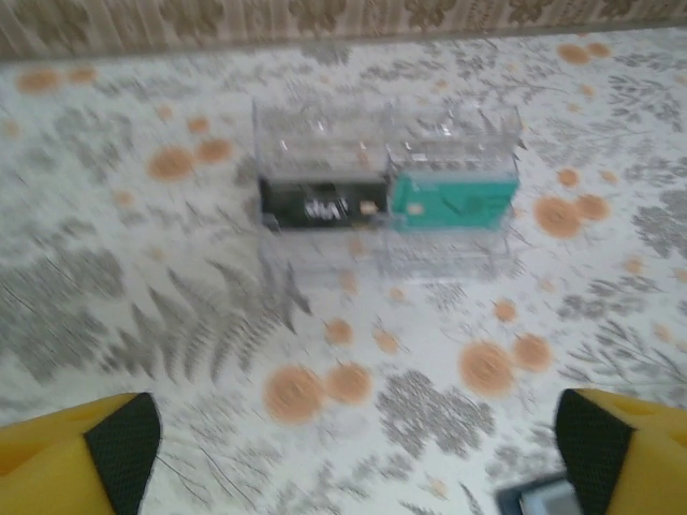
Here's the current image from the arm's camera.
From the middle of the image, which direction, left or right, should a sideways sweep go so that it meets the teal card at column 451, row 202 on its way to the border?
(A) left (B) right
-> B
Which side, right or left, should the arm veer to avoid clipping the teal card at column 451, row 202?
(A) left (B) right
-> A
